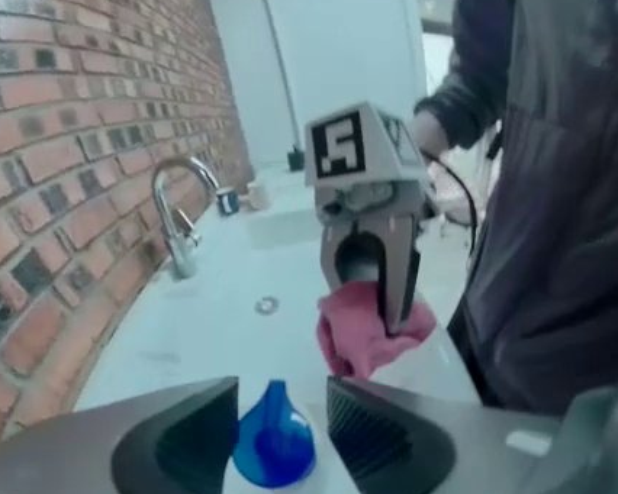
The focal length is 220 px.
Seen from the camera, the point at (x=198, y=312) lies at a depth of 36.0 cm.
The distance of the point at (x=296, y=216) from the point at (x=293, y=277) is about 31.4 cm.
Between the point at (x=404, y=105) and the point at (x=221, y=228), the object deeper in the scene is the point at (x=404, y=105).
The image puts the point at (x=316, y=167) at a depth of 18.9 cm.
For the point at (x=293, y=277) versus the point at (x=372, y=332), closer to the camera is the point at (x=372, y=332).
